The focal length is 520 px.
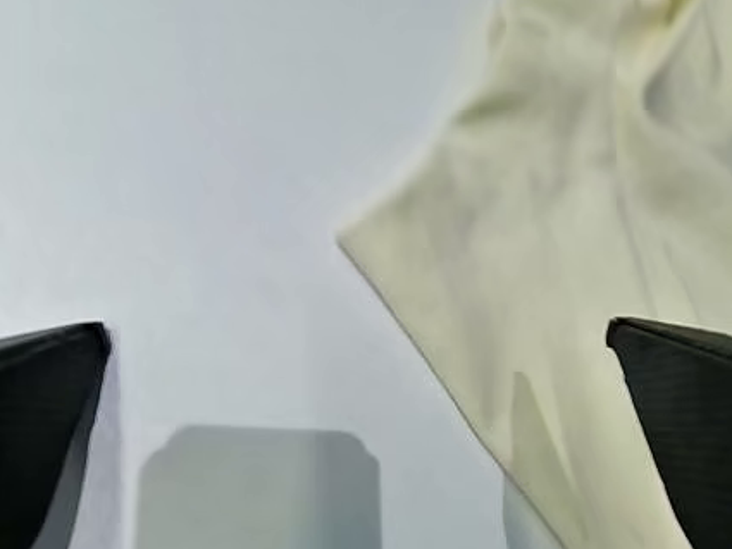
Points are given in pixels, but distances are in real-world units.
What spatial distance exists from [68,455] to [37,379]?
2.0cm

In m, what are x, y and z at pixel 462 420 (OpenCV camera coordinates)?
(0.025, 0.037, 0.129)

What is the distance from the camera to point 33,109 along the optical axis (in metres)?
0.118

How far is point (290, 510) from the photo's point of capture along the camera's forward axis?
0.349 ft

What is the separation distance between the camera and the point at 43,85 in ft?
0.397

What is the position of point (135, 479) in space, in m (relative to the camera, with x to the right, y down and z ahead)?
(-0.043, 0.039, 0.098)

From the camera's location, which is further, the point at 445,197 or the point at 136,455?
the point at 445,197

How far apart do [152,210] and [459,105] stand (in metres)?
0.099

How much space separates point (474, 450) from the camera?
12.7 cm

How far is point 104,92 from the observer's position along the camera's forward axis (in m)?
0.125

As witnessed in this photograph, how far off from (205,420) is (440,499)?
57mm

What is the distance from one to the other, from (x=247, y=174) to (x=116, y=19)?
0.150 ft

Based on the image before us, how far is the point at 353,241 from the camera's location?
135 millimetres

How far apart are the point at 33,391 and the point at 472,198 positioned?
11.9 centimetres

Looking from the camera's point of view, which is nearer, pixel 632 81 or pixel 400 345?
pixel 400 345

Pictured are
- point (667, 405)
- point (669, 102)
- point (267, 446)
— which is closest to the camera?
point (667, 405)

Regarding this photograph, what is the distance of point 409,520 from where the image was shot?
0.377ft

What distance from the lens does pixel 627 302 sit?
16.9cm

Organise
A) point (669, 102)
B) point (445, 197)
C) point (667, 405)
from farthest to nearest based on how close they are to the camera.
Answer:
point (669, 102) → point (445, 197) → point (667, 405)

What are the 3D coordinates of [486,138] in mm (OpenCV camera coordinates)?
(39, -43, 169)

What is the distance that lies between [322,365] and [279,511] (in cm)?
3.3

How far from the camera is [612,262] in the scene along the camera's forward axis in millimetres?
172

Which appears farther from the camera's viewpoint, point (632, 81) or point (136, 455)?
point (632, 81)
